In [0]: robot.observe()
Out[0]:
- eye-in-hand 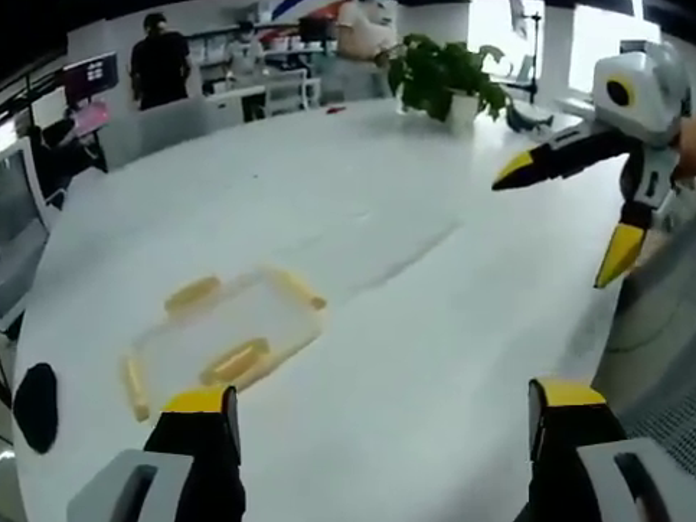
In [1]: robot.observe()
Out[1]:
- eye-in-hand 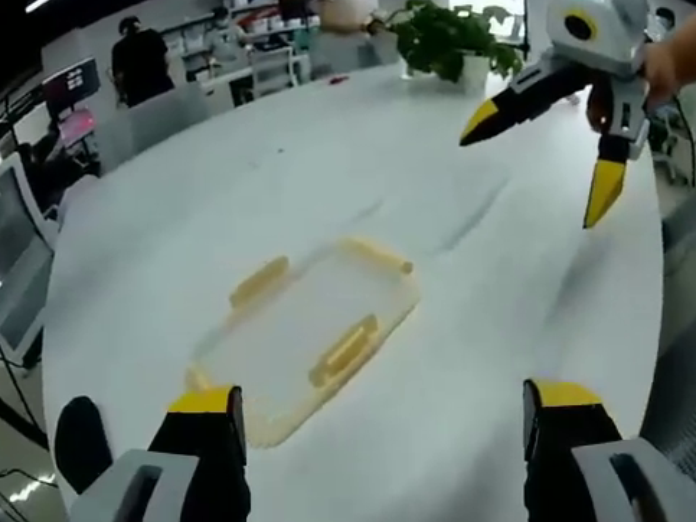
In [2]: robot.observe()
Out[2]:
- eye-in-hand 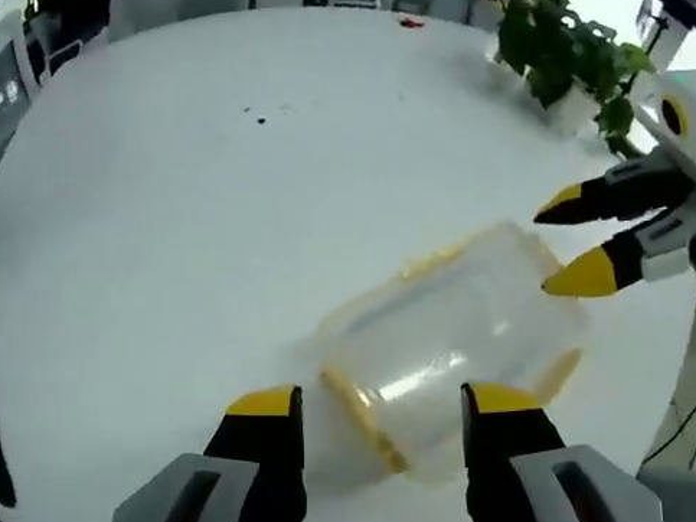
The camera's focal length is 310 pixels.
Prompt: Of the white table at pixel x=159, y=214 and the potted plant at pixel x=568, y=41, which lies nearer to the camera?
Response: The white table

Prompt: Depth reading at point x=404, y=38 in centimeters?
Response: 59.5 centimetres

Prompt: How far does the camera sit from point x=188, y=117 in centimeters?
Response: 32.3 centimetres

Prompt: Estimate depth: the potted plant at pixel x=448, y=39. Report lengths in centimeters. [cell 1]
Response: 59.7 centimetres

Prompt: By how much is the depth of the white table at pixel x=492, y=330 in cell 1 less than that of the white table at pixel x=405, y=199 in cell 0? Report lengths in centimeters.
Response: 23.9 centimetres

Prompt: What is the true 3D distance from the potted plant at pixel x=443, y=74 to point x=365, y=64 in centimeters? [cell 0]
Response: 109.8 centimetres

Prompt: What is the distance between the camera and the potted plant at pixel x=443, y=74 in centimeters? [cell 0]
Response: 64.9 centimetres

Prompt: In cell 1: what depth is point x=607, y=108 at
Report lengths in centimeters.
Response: 17.3 centimetres

